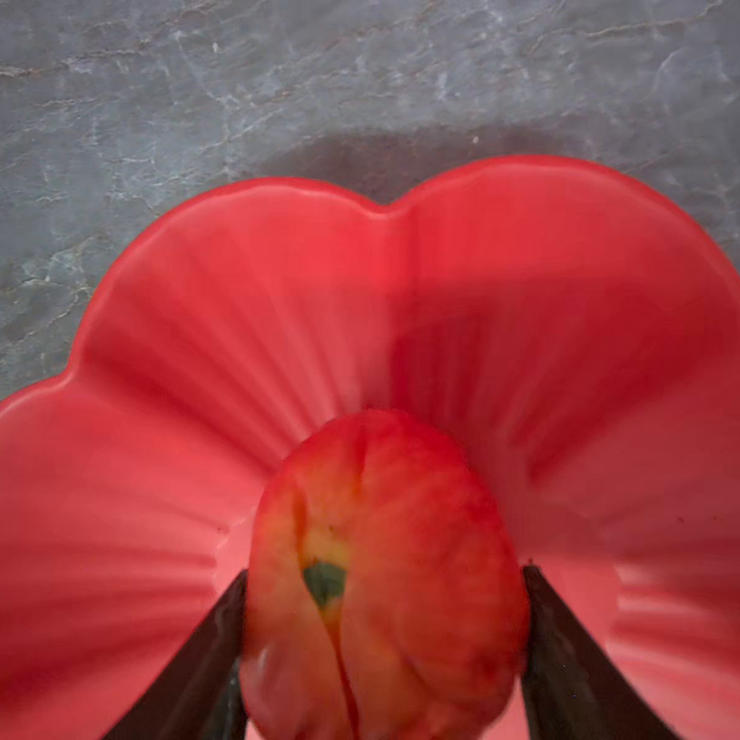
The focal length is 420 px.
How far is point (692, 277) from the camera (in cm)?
9.4
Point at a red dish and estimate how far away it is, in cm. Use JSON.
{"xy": [739, 497], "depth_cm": 10.8}
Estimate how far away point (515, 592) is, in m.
0.07
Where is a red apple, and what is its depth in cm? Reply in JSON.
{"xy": [385, 612], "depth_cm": 6.7}
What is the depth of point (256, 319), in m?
0.12
